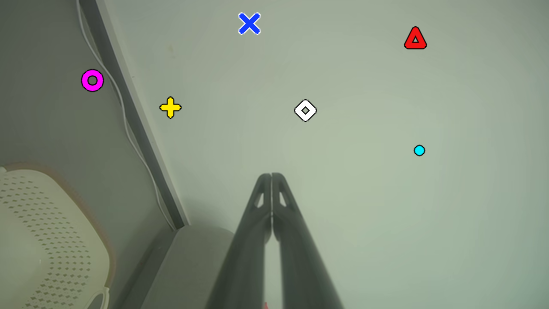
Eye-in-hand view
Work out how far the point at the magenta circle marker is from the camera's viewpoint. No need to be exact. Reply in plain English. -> I'd estimate 54 centimetres.
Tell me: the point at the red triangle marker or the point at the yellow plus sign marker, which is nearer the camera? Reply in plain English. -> The point at the red triangle marker is nearer.
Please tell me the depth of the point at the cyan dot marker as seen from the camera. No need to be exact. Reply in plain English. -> Around 67 centimetres.
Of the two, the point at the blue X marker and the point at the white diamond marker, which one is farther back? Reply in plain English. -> The point at the white diamond marker is the farther one.
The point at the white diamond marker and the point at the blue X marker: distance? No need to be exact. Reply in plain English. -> ~27 centimetres
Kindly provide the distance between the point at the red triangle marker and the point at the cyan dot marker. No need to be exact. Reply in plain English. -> roughly 34 centimetres
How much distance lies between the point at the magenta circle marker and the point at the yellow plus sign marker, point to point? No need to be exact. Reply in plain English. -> It's about 21 centimetres.
